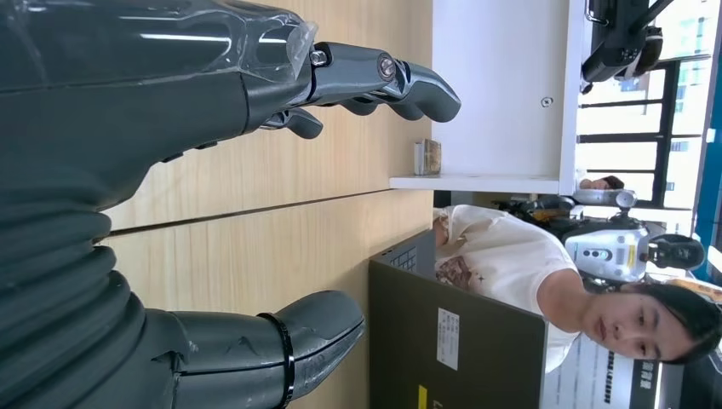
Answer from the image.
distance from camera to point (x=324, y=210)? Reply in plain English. Judging by eye, point (x=324, y=210) is 43 cm from the camera.
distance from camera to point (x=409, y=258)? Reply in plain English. Judging by eye, point (x=409, y=258) is 62 cm from the camera.
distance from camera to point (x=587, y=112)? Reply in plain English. Judging by eye, point (x=587, y=112) is 499 cm from the camera.
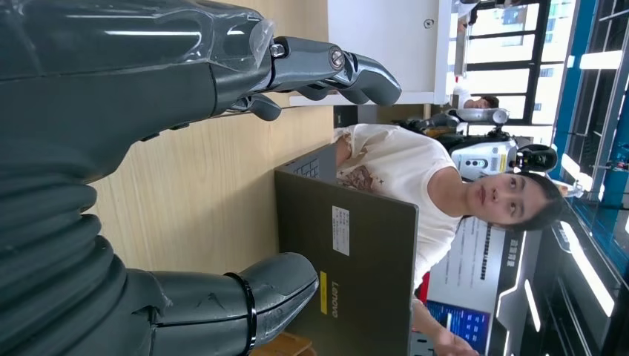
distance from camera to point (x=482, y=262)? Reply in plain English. Judging by eye, point (x=482, y=262) is 523 cm from the camera.
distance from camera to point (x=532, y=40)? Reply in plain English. Judging by eye, point (x=532, y=40) is 461 cm from the camera.
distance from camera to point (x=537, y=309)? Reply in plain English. Judging by eye, point (x=537, y=309) is 460 cm from the camera.
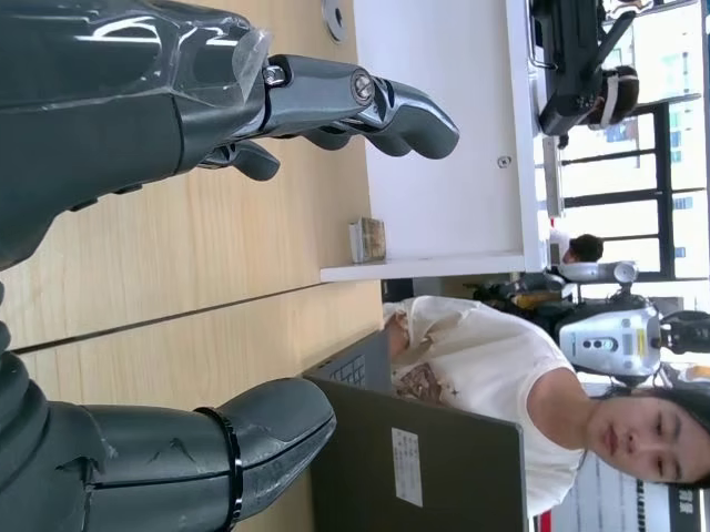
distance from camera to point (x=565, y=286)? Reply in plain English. Judging by eye, point (x=565, y=286) is 220 cm from the camera.
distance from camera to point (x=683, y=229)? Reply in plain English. Judging by eye, point (x=683, y=229) is 492 cm from the camera.
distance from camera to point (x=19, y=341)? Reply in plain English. Judging by eye, point (x=19, y=341) is 25 cm from the camera.
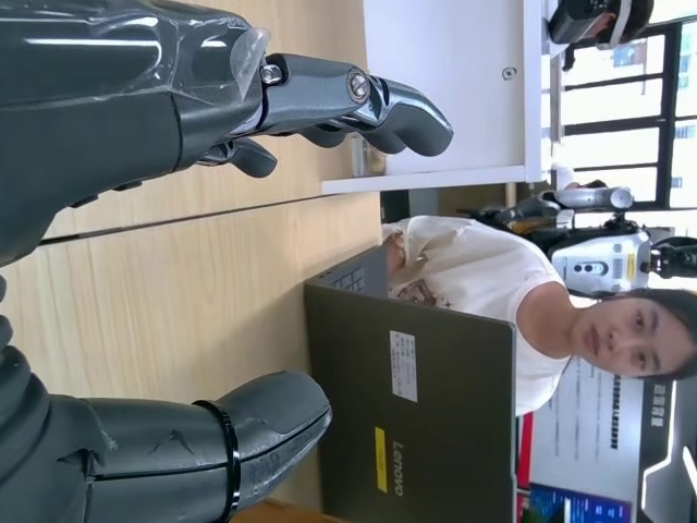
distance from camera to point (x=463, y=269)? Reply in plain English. Judging by eye, point (x=463, y=269) is 101 cm from the camera.
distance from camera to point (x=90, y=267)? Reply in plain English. Judging by eye, point (x=90, y=267) is 29 cm from the camera.
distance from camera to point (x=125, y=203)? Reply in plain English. Judging by eye, point (x=125, y=203) is 32 cm from the camera.
